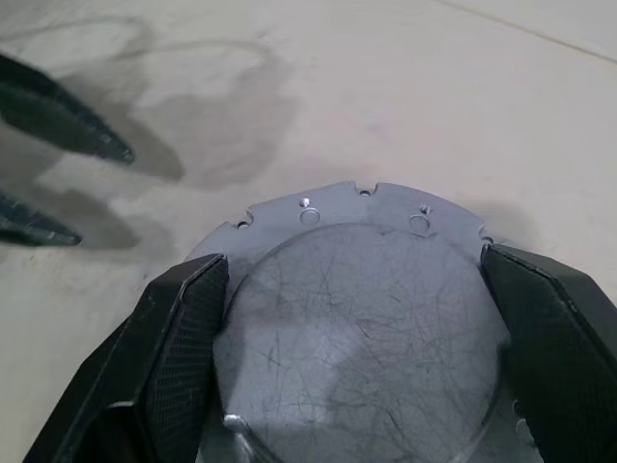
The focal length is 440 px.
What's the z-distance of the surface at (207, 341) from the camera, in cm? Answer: 8.8 cm
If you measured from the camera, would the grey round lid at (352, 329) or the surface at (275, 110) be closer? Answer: The grey round lid at (352, 329)
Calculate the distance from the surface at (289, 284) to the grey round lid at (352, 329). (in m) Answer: 0.018 m
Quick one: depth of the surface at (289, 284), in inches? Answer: 3.9 in
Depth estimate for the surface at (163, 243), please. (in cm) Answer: 14.2 cm
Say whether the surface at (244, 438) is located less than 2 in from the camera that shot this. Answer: No
